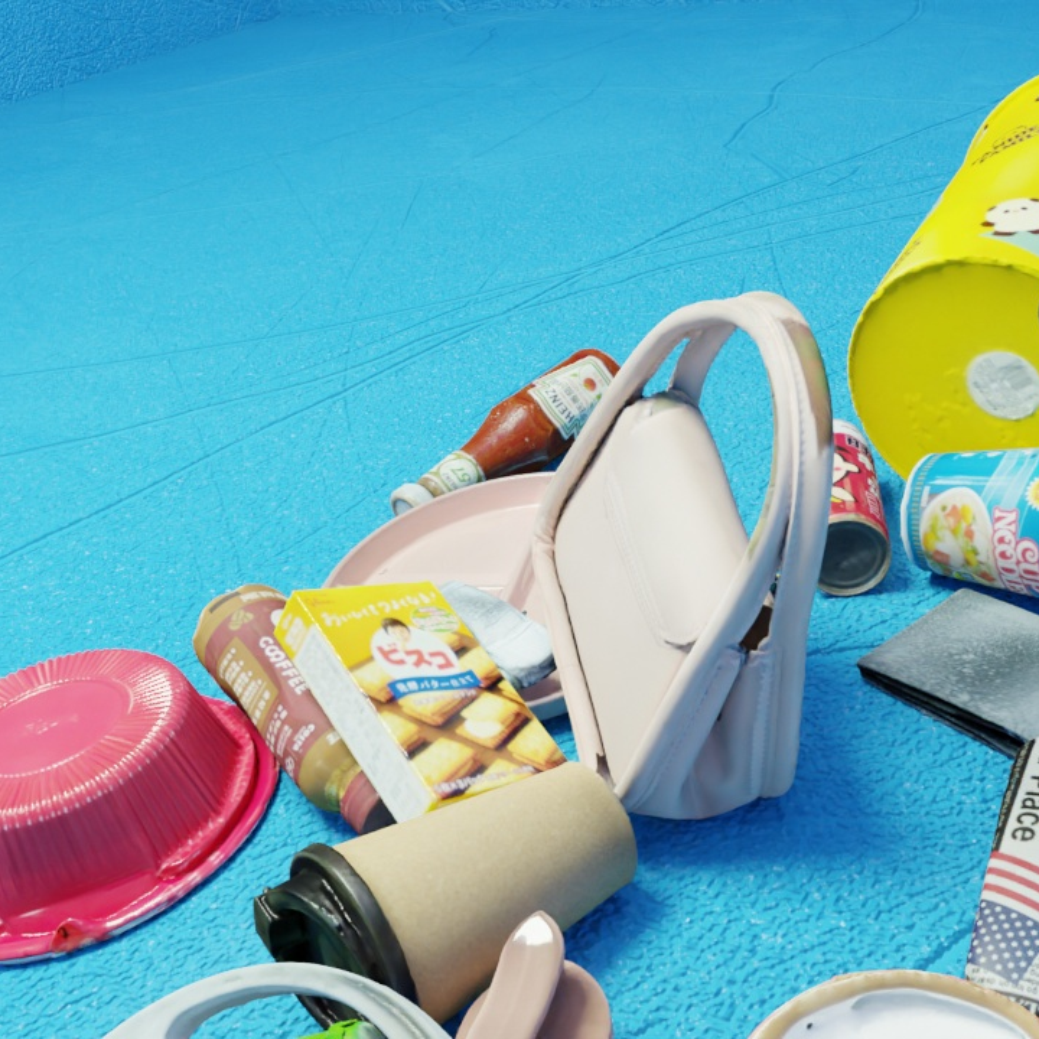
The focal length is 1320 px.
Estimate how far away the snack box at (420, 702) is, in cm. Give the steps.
Endpoints: (286, 602), (565, 760)
Actual span ≈ 15.6 cm
Span in pixels = sqrt((565 - 286)^2 + (760 - 602)^2) = 321 px
Distance from the camera = focal length * actual span / span in pixels = 1320 * 15.6 / 321 = 64.1 cm
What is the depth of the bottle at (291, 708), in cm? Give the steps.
Endpoints: (240, 585), (361, 833)
Actual span ≈ 14.1 cm
Span in pixels = sqrt((361 - 240)^2 + (833 - 585)^2) = 276 px
Distance from the camera = focal length * actual span / span in pixels = 1320 * 14.1 / 276 = 67.4 cm
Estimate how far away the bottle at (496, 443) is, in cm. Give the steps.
Endpoints: (396, 514), (618, 366)
Actual span ≈ 18.8 cm
Span in pixels = sqrt((618 - 396)^2 + (514 - 366)^2) = 267 px
Distance from the camera = focal length * actual span / span in pixels = 1320 * 18.8 / 267 = 92.9 cm
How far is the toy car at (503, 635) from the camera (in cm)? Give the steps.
Endpoints: (449, 581), (529, 686)
Actual span ≈ 7.1 cm
Span in pixels = sqrt((529 - 449)^2 + (686 - 581)^2) = 132 px
Distance from the camera = focal length * actual span / span in pixels = 1320 * 7.1 / 132 = 71.0 cm
